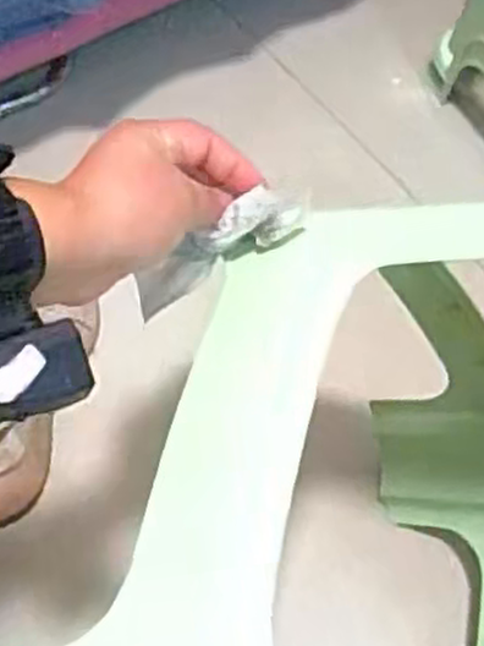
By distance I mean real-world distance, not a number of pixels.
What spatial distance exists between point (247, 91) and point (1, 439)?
0.56 metres

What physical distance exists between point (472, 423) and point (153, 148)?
393mm

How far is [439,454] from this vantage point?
0.74 metres

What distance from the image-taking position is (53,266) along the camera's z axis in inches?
14.80

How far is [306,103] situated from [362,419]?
45.1 centimetres

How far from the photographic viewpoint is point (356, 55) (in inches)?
42.08

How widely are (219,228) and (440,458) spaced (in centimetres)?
35.4

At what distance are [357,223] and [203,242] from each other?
83 mm

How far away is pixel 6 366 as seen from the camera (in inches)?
13.84

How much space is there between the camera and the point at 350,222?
490mm

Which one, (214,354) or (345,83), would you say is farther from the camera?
(345,83)

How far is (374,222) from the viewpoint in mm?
483

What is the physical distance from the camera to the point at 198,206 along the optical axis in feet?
1.39

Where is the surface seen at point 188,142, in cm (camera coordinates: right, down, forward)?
(-2.6, -8.7, 43.8)

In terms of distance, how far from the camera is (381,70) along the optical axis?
3.493 feet

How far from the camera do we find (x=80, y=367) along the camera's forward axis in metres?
0.37

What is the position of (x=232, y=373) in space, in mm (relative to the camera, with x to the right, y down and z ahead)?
(-5, 24, 449)

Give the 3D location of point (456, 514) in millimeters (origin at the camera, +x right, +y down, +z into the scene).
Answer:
(170, 151, 750)

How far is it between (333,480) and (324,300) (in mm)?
382
